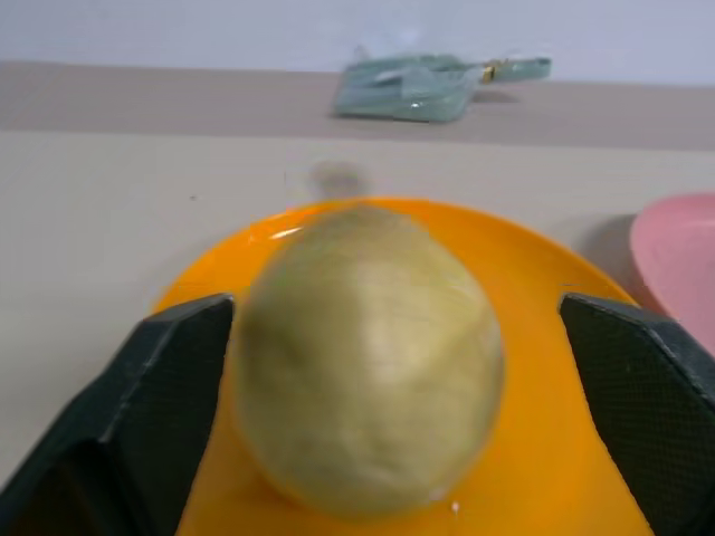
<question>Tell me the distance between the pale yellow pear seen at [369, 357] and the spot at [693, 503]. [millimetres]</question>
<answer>57 millimeters or so.</answer>
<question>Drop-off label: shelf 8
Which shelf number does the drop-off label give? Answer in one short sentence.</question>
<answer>The label gives shelf 8.</answer>
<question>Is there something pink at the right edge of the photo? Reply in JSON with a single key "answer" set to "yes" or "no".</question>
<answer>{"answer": "yes"}</answer>
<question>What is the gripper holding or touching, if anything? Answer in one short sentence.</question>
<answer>The gripper is open and doesn't appear to be holding anything.</answer>
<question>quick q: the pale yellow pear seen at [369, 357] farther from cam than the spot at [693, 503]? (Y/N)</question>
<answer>Y</answer>
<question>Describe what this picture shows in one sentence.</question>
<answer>A round yellowish-green object, probably a fruit, sits on an orange plate between two dark gripper fingers, with part of a pink dish and a teal plastic-wrapped item on the pale surface nearby.</answer>
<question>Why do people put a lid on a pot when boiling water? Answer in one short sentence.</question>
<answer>A lid keeps the heat in so the water boils faster.</answer>
